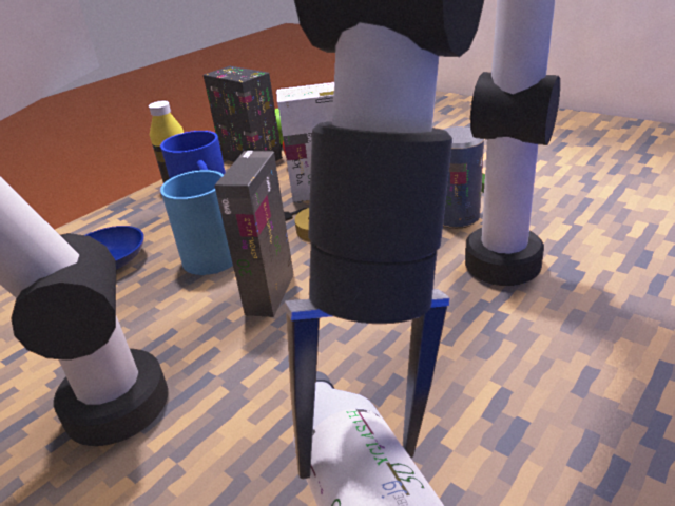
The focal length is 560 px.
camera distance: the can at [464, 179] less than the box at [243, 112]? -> yep
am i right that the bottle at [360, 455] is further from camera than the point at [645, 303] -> nope
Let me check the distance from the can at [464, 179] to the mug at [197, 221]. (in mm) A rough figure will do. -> 338 mm
